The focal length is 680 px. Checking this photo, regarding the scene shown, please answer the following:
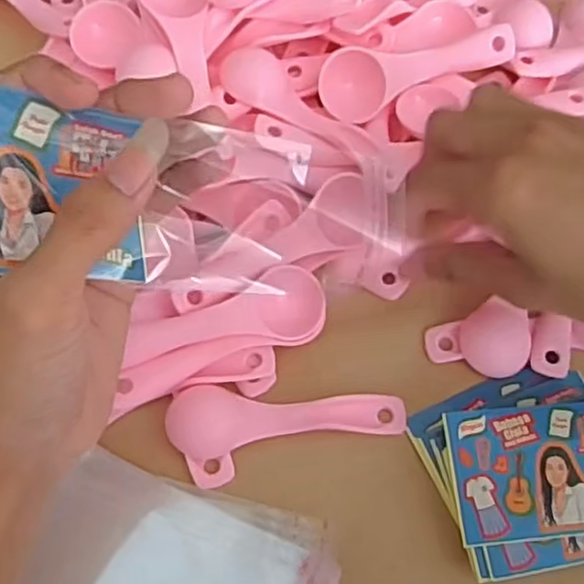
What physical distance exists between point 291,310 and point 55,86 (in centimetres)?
15.1

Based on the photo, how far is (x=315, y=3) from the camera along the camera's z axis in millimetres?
381

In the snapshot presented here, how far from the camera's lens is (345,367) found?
1.144 ft

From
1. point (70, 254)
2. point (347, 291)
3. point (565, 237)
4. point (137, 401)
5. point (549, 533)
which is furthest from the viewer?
point (347, 291)

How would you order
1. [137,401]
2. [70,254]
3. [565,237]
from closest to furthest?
1. [70,254]
2. [565,237]
3. [137,401]

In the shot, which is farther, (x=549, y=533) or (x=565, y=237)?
(x=549, y=533)

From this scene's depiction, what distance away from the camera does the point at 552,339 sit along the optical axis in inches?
13.32

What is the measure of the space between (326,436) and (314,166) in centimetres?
13.5

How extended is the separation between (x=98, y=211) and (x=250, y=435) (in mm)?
146

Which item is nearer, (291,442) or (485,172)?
(485,172)

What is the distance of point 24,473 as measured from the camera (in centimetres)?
24.3

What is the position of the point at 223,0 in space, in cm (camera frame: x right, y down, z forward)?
(-3.3, -14.6, 37.5)

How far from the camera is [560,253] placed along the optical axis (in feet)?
0.83

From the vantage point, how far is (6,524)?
0.805ft

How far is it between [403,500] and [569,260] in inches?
5.27

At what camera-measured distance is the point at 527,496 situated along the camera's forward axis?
0.947 feet

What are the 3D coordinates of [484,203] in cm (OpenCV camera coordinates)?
(7.5, -3.3, 26.5)

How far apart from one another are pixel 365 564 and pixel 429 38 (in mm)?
278

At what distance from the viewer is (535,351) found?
1.103 ft

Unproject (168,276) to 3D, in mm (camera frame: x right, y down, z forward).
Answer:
(-57, -5, 333)

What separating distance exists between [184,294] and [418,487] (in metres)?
0.14

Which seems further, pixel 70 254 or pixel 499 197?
pixel 499 197

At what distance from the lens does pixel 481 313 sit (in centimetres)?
34.2
